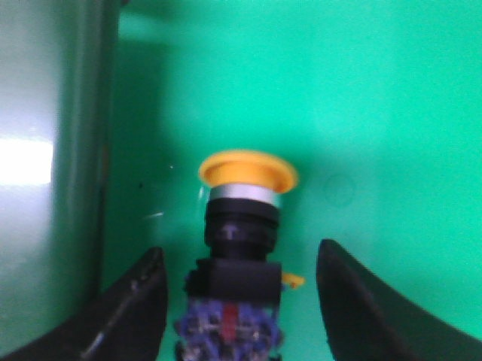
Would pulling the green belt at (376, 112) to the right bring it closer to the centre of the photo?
no
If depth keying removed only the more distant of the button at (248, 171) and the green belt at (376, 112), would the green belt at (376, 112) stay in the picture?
no
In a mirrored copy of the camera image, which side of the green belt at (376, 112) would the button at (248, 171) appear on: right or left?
right
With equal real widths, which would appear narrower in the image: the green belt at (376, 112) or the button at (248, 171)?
the green belt
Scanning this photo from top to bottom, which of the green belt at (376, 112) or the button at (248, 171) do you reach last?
the button
